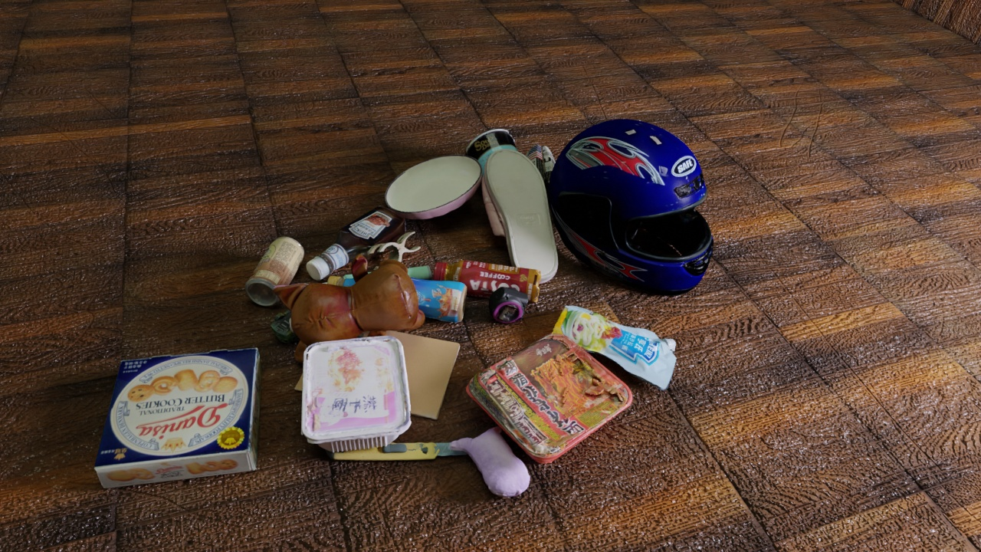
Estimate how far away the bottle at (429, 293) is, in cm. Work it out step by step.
Opposite edges: (327, 282), (465, 298)
Actual size across the view: about 22.1 cm
Size in pixels = sqrt((465 - 327)^2 + (298 - 282)^2) = 139 px
Focal length: about 700 px
Depth = focal length * actual size / size in pixels = 700 * 22.1 / 139 = 111.3 cm
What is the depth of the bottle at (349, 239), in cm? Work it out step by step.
Opposite edges: (306, 271), (402, 217)
Actual size across the view: about 18.9 cm
Size in pixels = sqrt((402 - 306)^2 + (271 - 217)^2) = 110 px
Depth = focal length * actual size / size in pixels = 700 * 18.9 / 110 = 120.3 cm
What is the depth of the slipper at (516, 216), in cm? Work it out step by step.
Opposite edges: (502, 149), (546, 282)
Actual size across the view: about 25.2 cm
Size in pixels = sqrt((546 - 502)^2 + (282 - 149)^2) = 140 px
Depth = focal length * actual size / size in pixels = 700 * 25.2 / 140 = 126.0 cm
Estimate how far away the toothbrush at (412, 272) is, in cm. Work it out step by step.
Opposite edges: (339, 276), (432, 276)
Actual size across the view: about 15.3 cm
Size in pixels = 432 - 339 = 93 px
Depth = focal length * actual size / size in pixels = 700 * 15.3 / 93 = 115.2 cm
